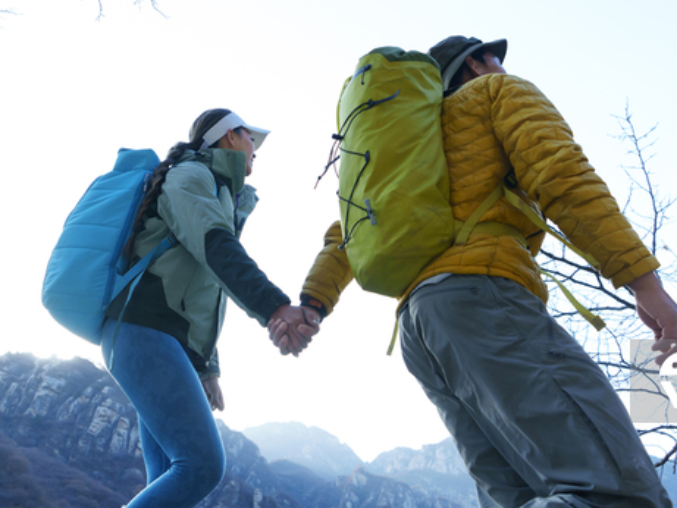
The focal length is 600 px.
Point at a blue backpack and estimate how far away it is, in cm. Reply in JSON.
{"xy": [100, 247], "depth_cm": 157.7}
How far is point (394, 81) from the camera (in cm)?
131.4
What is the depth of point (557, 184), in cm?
111.7
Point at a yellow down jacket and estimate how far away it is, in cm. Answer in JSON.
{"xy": [541, 175], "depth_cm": 113.5}
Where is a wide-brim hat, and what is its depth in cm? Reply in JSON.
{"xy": [460, 52], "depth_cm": 159.3}
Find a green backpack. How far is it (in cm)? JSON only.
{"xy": [403, 173], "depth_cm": 119.0}
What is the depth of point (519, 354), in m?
1.028
